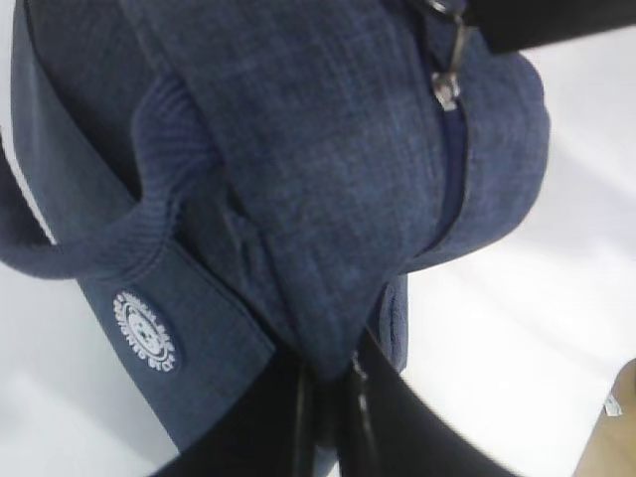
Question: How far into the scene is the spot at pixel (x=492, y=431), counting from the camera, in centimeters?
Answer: 26.4

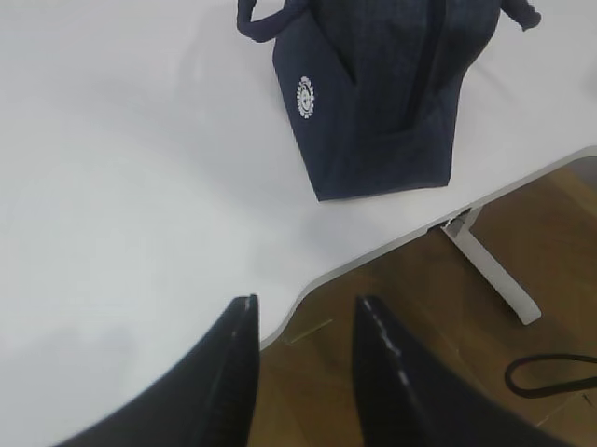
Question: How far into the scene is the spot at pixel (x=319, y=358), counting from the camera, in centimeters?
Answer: 102.2

